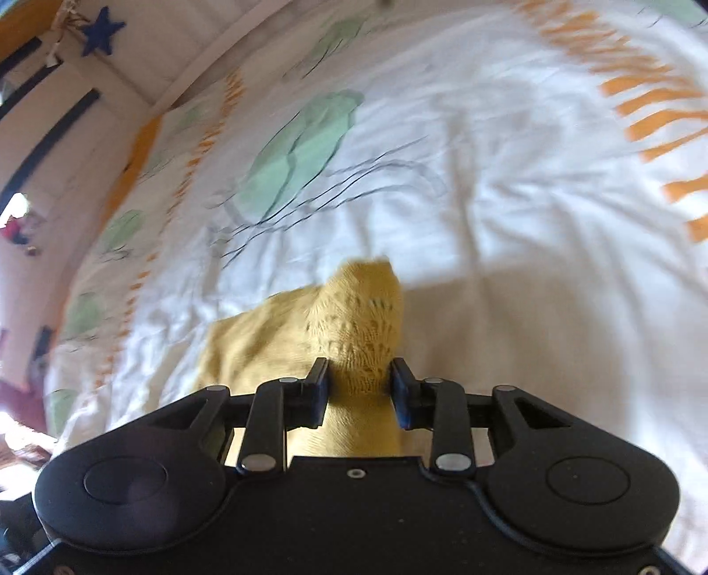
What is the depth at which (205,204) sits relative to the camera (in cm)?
52.9

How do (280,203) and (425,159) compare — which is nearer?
(425,159)

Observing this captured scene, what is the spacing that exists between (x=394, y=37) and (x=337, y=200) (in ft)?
1.252

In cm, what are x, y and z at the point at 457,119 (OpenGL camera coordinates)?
(8.8, 15.3, -25.7)

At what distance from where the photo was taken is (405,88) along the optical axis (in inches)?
12.84

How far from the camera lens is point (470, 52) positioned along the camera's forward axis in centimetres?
29.5

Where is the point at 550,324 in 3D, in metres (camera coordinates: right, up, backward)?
(0.094, -0.017, -0.142)

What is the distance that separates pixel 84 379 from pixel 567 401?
2.423ft

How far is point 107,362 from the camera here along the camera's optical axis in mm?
483

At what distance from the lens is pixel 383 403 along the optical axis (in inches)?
4.85

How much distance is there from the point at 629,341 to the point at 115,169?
1.399 meters

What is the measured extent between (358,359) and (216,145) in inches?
30.61

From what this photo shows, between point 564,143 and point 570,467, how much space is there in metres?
0.218

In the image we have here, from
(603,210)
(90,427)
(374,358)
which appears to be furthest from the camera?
(90,427)

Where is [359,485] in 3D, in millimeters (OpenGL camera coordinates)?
(0, -35, -52)

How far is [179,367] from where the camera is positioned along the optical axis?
0.325m

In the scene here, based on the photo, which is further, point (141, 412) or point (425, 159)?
point (141, 412)

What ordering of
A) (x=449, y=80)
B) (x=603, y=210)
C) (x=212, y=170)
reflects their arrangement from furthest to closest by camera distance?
(x=212, y=170)
(x=449, y=80)
(x=603, y=210)

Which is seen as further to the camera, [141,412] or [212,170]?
[212,170]

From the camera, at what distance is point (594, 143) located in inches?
6.46

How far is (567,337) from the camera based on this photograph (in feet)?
0.436

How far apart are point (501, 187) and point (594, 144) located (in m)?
0.078

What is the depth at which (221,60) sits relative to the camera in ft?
3.038
